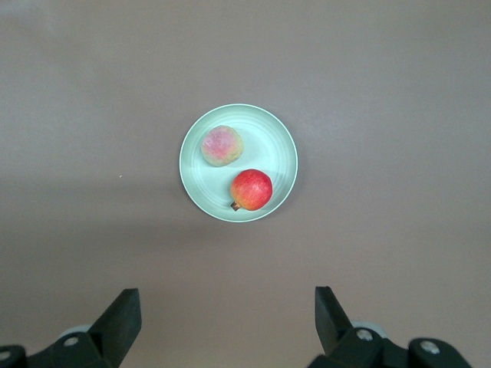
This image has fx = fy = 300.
Input: At the same range, which of the green plate at pixel x=270, y=151 or the red fruit at pixel x=251, y=188 would return more points to a depth camera?
Output: the green plate
Input: Which is less likely to get stuck when fed through a small hole, the green plate at pixel x=270, y=151 or the pink-and-green peach-like fruit at pixel x=222, y=146?
Output: the pink-and-green peach-like fruit
